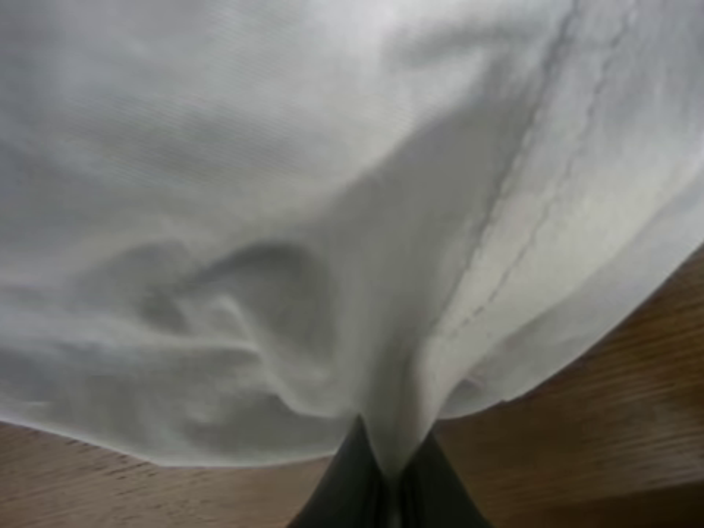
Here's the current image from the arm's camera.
Depth estimate for the point at <486, 496>, please.
=> About 10.8cm
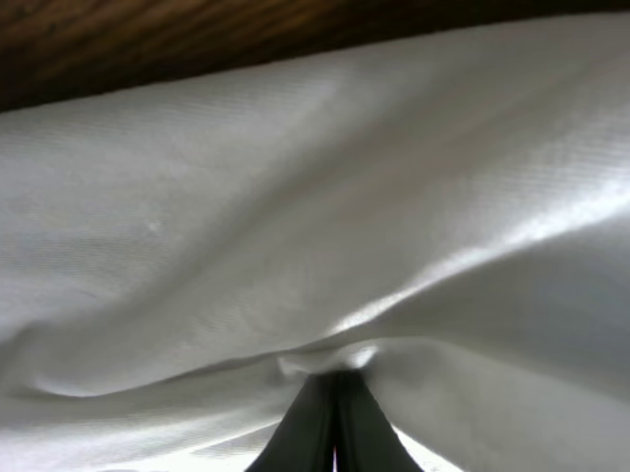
Depth estimate for the point at <163, 168>, please.
=> About 8.1cm
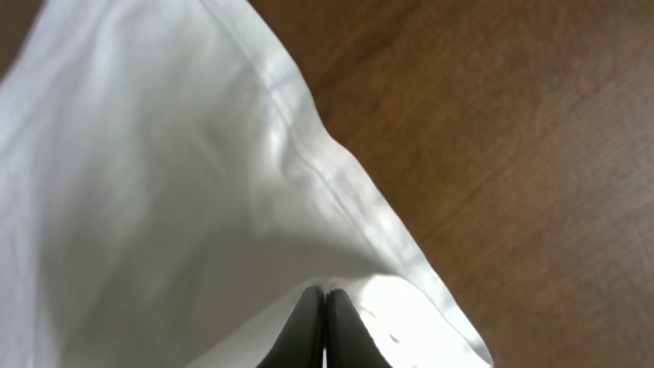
Depth estimate for the point at <115, 212>, please.
=> About 21.5cm
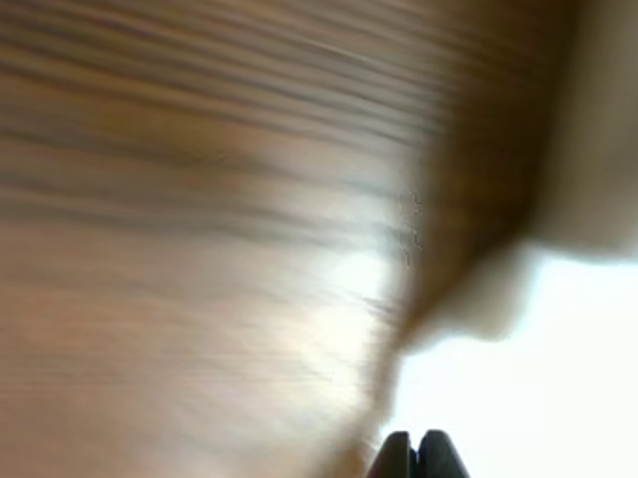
Depth estimate for the point at <64, 297>, please.
=> About 9.7cm
